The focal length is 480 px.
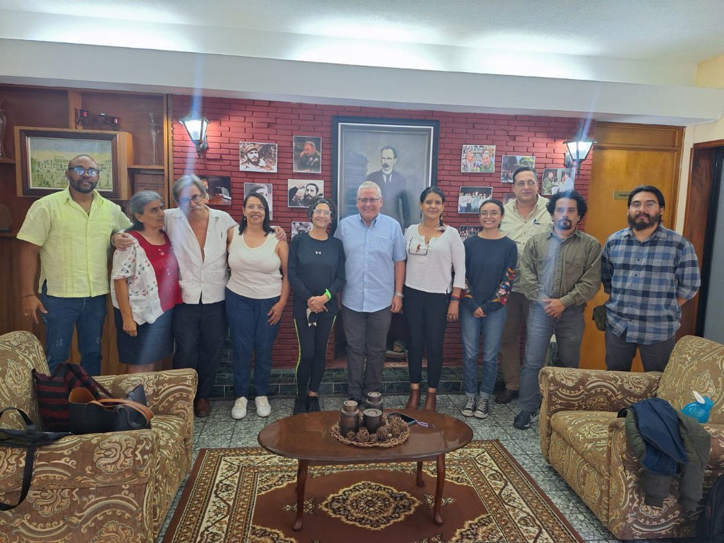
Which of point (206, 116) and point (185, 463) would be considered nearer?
point (185, 463)

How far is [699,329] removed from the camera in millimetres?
4793

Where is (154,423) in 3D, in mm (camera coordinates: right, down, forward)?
(-1040, 765, 2412)

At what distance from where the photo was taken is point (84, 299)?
3.23m

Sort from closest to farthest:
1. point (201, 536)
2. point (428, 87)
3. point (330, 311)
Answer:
point (201, 536) < point (330, 311) < point (428, 87)

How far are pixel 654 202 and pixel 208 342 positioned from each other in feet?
10.3

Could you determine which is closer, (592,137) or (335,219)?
(335,219)

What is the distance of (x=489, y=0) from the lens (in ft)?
11.0

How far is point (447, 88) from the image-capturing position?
4.17 m

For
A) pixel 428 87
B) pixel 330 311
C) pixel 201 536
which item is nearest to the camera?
pixel 201 536

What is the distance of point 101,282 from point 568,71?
4.39 metres

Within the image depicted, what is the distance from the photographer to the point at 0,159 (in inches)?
150

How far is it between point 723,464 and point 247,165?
3836 mm

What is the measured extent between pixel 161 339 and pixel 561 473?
8.78 ft

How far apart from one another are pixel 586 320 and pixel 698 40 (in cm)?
262

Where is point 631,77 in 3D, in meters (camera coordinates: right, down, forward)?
(2.60, -1.87, 4.64)

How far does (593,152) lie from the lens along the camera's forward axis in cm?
475

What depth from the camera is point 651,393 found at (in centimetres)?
280

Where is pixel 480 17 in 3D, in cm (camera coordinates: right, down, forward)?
(90, -193, 364)

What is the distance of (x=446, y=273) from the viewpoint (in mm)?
3525

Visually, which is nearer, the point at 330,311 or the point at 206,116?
the point at 330,311

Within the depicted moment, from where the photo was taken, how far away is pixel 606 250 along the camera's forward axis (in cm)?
333

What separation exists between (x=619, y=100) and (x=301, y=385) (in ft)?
12.4
